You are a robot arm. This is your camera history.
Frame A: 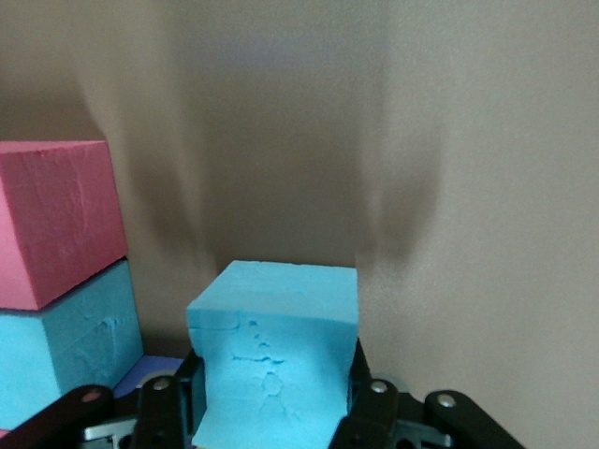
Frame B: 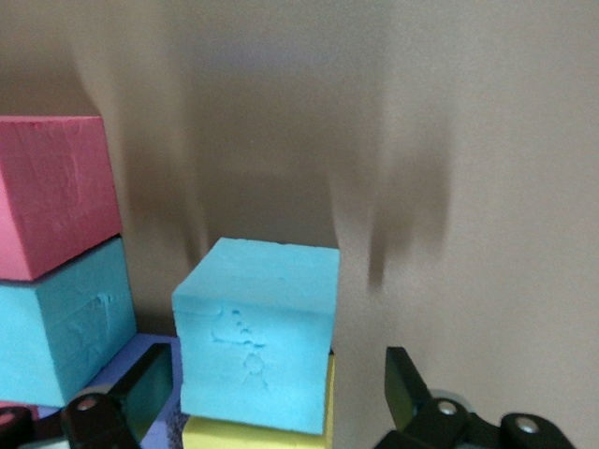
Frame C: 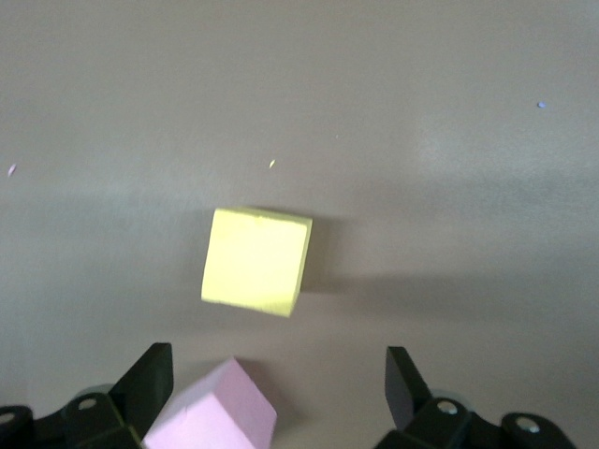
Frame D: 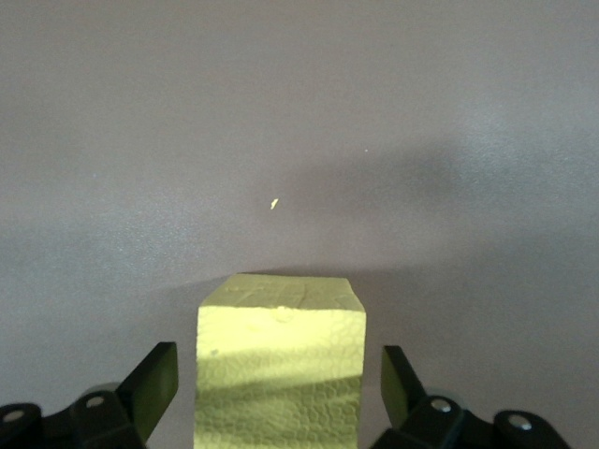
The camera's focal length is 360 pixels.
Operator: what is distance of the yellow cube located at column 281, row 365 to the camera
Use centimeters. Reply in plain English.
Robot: Measured from the camera, the yellow cube located at column 281, row 365 is 12.8 centimeters away.
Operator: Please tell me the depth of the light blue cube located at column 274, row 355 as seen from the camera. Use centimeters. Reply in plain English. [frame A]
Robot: The range from the camera to the light blue cube located at column 274, row 355 is 12.6 centimeters.
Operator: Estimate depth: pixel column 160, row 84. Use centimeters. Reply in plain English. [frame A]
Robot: From the lens, pixel column 160, row 84 is about 16.3 centimeters away.
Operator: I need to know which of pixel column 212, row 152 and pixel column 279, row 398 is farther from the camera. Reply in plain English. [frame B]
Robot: Of pixel column 212, row 152 and pixel column 279, row 398, the one sitting further away is pixel column 212, row 152.
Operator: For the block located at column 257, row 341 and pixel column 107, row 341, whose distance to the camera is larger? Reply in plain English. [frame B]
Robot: For the block located at column 257, row 341 versus pixel column 107, row 341, the deeper object is pixel column 107, row 341.
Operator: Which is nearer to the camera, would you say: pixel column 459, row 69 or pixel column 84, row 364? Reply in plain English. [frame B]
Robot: Between pixel column 459, row 69 and pixel column 84, row 364, the one that comes first in depth is pixel column 459, row 69.
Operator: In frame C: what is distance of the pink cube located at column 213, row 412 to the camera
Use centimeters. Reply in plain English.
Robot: The distance between the lens and the pink cube located at column 213, row 412 is 24.2 centimeters.
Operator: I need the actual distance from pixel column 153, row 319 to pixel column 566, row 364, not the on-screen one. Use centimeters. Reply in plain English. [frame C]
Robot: In the real scene, pixel column 153, row 319 and pixel column 566, row 364 are separated by 33.2 centimeters, point to point.
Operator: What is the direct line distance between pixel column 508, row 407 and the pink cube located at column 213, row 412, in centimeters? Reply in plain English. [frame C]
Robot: The actual distance between pixel column 508, row 407 and the pink cube located at column 213, row 412 is close to 22.8 centimeters.
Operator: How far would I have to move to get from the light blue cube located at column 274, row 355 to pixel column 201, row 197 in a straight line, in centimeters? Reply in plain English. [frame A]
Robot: The real-world distance between the light blue cube located at column 274, row 355 and pixel column 201, row 197 is approximately 8.8 centimeters.
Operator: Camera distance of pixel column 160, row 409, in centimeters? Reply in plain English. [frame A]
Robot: Pixel column 160, row 409 appears at a camera distance of 9.8 centimeters.
